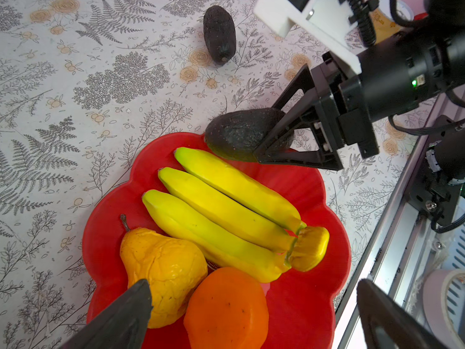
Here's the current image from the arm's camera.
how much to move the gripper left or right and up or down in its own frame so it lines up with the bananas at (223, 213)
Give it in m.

0.037 meters to the left / 0.056 meters down

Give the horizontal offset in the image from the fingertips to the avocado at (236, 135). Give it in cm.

2.3 centimeters to the left

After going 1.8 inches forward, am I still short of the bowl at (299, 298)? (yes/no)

Yes

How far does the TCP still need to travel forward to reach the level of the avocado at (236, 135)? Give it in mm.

136 millimeters

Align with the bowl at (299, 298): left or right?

Right

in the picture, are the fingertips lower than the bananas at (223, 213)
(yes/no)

Yes

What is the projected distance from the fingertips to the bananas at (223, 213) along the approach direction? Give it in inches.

4.5 inches

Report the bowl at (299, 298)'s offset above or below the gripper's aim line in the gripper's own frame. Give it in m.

0.126 meters down

